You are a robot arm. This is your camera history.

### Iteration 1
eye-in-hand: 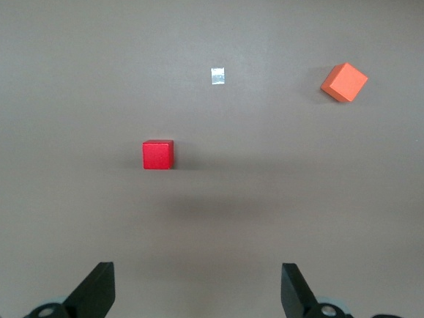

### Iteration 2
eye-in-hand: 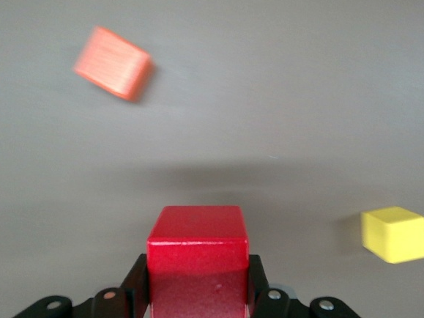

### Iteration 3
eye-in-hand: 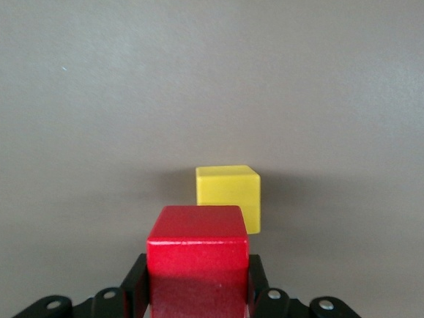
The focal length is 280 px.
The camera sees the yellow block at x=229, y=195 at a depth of 0.221 m.
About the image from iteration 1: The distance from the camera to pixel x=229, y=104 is 0.546 m.
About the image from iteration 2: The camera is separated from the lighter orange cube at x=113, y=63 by 0.269 m.
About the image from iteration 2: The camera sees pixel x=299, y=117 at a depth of 0.341 m.
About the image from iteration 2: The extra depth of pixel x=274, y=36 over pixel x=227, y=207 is 0.149 m.
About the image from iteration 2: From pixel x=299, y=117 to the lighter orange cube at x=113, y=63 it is 0.215 m.
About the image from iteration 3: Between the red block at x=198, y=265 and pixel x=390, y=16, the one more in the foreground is the red block at x=198, y=265.
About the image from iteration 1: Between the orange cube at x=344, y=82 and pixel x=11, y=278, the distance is 0.794 m.
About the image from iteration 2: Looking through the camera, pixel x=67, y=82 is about 0.313 m away.
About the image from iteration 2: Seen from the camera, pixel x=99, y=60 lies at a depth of 0.268 m.
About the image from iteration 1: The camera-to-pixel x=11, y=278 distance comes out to 0.628 m.
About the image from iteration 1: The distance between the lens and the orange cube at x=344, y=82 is 0.487 m.
